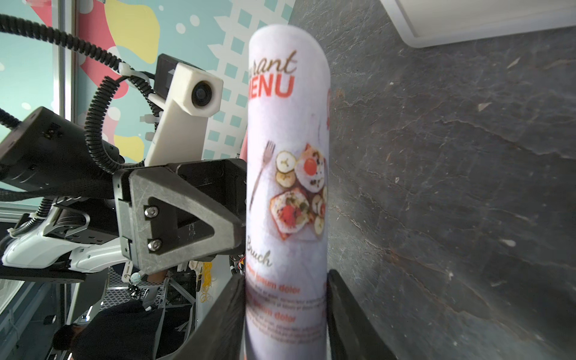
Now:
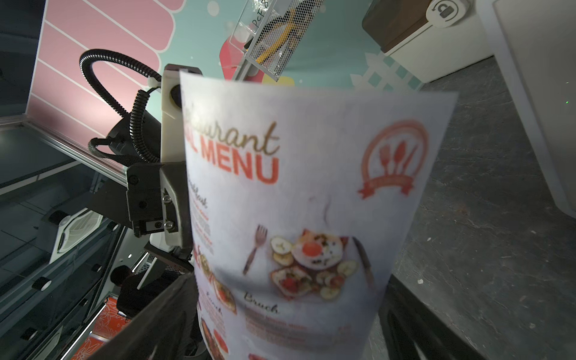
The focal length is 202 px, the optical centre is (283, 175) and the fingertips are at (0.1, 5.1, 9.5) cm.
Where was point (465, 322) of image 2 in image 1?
[350, 205]
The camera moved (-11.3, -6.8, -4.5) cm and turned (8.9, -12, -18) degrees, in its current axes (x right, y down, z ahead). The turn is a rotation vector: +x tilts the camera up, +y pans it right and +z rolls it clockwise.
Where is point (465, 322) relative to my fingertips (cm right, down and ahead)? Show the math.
Match in image 1: (350, 205)
Lens distortion: small
Corrected for the turn = (350, 205) rotated by (-8.9, 12, 18) degrees = (385, 272)
Parallax in x = 385 - 465 = -80 px
Pixels from centre = 385 - 283 = 102 px
Depth = (focal length × move right - pixels from centre × move ahead) / parallax = (202 × (-11.3) - 102 × (-4.5)) / (-80) = (-2282.6 - (-459)) / (-80) = -1823.6 / (-80) = 22.8 cm
Right of the camera ≈ 20.6 cm
Down from the camera ≈ 15.5 cm
Offset = (right, down, depth) - fingertips = (20.6, 15.5, 22.8) - (0.1, 5.1, 9.5) = (20.5, 10.4, 13.3) cm
Between the fingers? no
